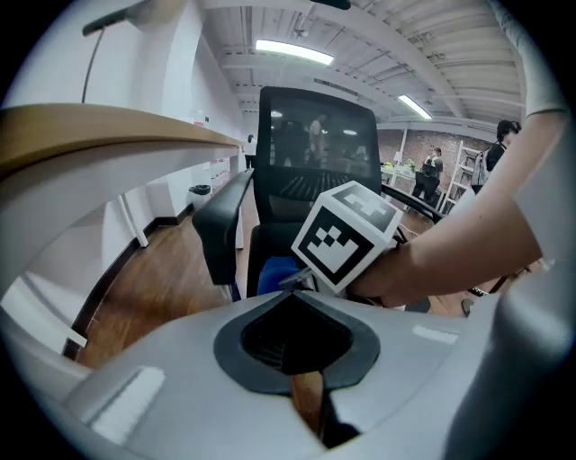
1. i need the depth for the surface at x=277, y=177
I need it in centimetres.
41.7 cm
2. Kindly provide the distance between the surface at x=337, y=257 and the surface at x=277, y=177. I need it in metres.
0.369 m
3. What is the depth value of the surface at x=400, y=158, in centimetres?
207.2 cm
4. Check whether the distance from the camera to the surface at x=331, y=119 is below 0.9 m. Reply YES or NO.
YES
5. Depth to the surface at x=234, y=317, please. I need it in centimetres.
6.8 cm
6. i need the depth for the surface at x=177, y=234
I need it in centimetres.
106.4 cm
